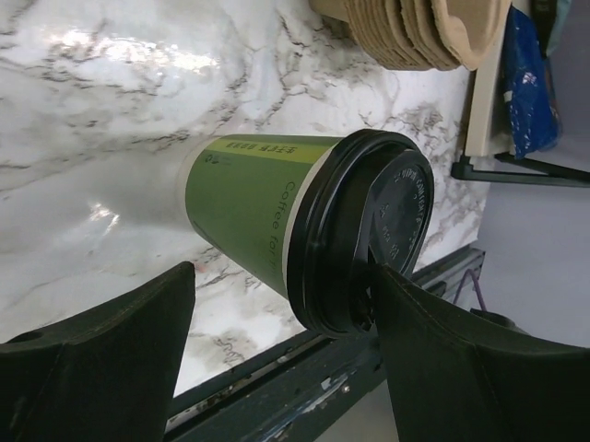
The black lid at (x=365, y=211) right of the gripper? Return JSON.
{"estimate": true}

